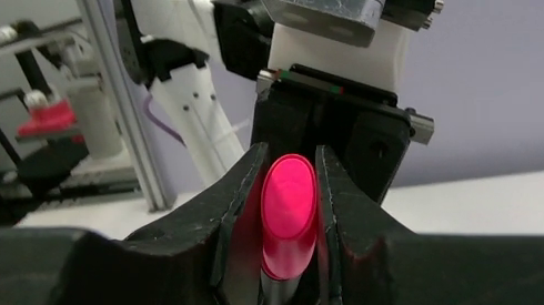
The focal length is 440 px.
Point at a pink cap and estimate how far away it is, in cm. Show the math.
Position in the image: (290, 197)
Edges: (289, 154), (289, 278)
Span in the image = 278 - 154 = 124 px
True span ≈ 3.5 cm
Depth = focal length × true span / span in the image = 440 × 3.5 / 124 = 12.4 cm
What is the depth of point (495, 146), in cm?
78.9
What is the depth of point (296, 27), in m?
0.17
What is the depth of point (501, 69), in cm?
74.1
